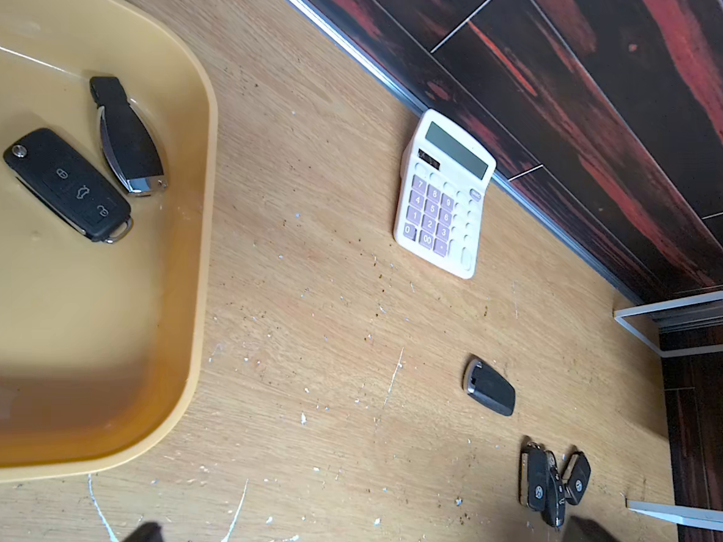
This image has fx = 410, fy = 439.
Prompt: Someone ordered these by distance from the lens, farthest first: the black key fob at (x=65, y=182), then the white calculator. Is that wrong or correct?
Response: Wrong.

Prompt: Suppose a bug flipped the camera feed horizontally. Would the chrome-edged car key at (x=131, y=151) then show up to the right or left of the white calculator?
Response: Right.

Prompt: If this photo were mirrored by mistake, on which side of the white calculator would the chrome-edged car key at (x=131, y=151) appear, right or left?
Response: Right.

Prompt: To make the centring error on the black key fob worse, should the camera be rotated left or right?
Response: Right.

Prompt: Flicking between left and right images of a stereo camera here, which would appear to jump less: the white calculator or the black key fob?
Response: The white calculator.

